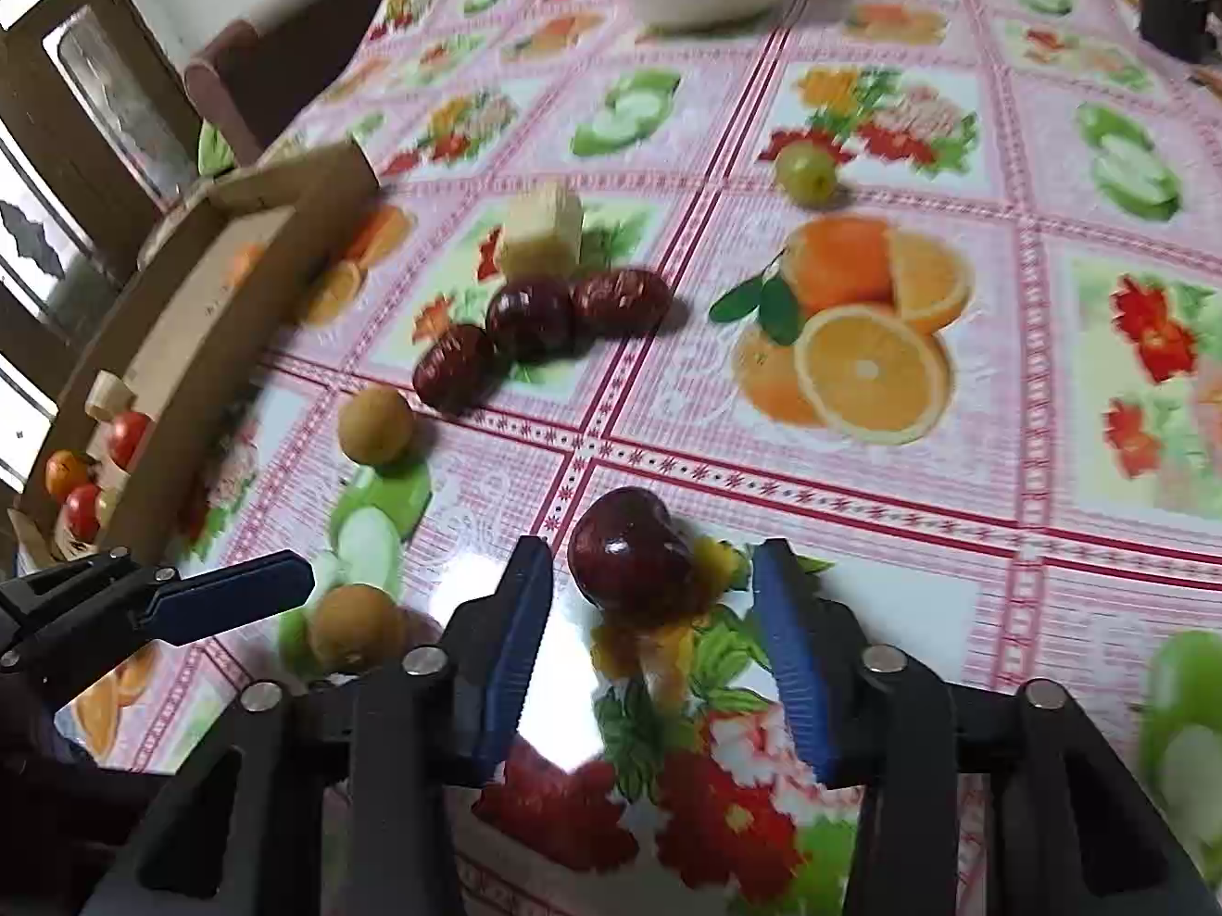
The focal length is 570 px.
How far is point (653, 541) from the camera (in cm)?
12.2
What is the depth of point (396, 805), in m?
0.050
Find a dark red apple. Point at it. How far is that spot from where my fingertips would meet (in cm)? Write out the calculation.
Where the fingertips would meet: pixel (655, 562), depth ≈ 12.9 cm
Dark red apple: pixel (626, 551), depth ≈ 12.1 cm
Forward = object depth - fingertip depth = 12.1 - 12.9 = -0.8 cm
Right of the fingertips ≈ -0.6 cm
Down from the fingertips ≈ -0.5 cm
Total distance = √(forward² + right² + down²) = √((-0.8)² + (-0.6)² + (-0.5)²) = 1.1 cm
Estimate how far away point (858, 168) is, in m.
0.202
